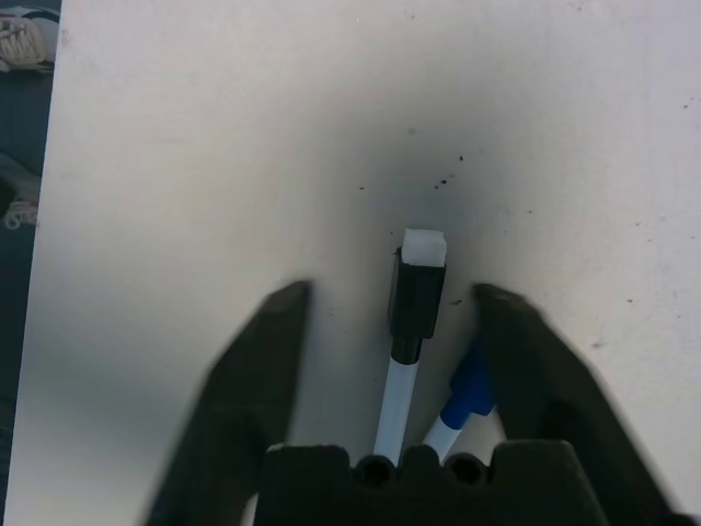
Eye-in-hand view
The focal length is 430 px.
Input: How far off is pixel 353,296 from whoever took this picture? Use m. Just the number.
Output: 0.129
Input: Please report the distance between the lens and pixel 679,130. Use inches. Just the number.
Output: 4.2
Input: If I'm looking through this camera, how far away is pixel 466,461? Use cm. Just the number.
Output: 6.2
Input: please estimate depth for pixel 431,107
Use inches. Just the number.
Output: 4.1
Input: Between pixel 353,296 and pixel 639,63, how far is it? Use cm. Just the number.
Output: 9.2
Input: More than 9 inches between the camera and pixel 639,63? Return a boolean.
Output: False
